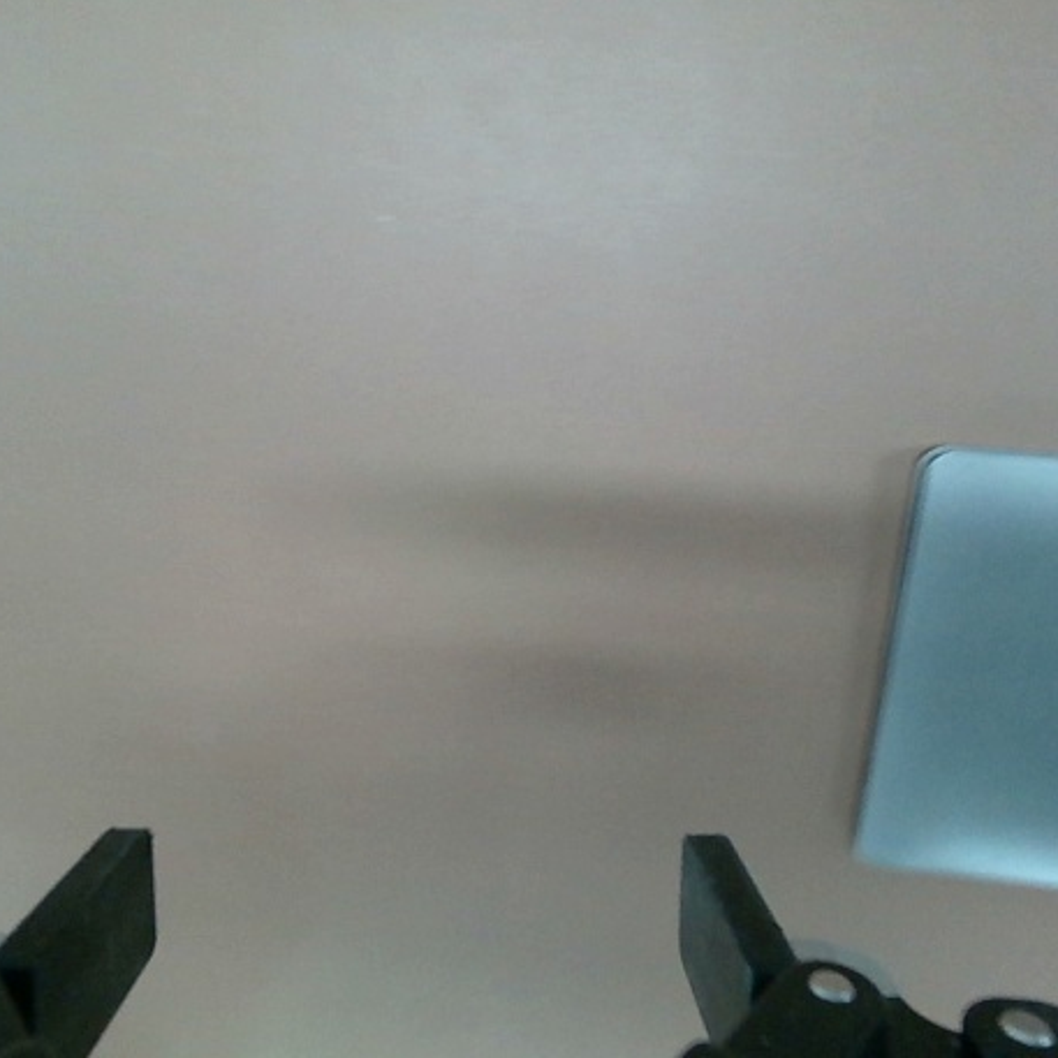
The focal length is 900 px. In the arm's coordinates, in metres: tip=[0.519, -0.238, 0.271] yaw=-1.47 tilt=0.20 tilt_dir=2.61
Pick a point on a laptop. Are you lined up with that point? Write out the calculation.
Laptop: pixel (1042, 721)
Spot straight below the gripper: (523, 500)
Offset right in the picture ≈ 0.242 m
Offset up in the picture ≈ -0.103 m
Picture right, in the arm's axes = (cos(yaw), sin(yaw)) = (cos(-1.47), sin(-1.47)) = (0.101, -0.995)
Picture up, in the arm's axes = (-sin(yaw), cos(yaw)) = (0.995, 0.101)
Move = offset right · picture right + offset up · picture up = 0.242 · (0.101, -0.995) + (-0.103) · (0.995, 0.101) = (-0.078, -0.251) m
New position = tip + move = (0.519, -0.238) + (-0.078, -0.251) = (0.441, -0.489) m
Length of the move = √((-0.078)² + (-0.251)²) = 0.263 m
Lined up (within 0.02 m)? 0.263 ≥ 0.02, so no
